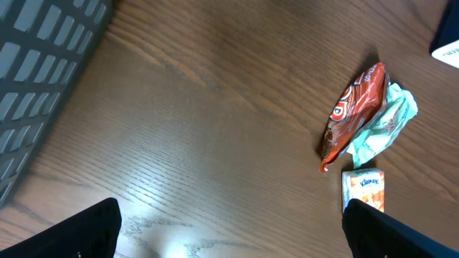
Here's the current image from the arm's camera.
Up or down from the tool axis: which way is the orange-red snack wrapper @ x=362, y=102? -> Down
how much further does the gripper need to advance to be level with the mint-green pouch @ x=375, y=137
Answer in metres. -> About 0.196m
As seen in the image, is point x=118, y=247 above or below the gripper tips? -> Below
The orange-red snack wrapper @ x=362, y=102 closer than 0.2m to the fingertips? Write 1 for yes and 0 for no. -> 0
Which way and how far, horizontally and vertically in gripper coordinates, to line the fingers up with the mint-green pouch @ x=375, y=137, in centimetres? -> 18.8cm right and 6.9cm down
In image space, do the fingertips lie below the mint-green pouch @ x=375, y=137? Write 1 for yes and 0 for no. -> 1
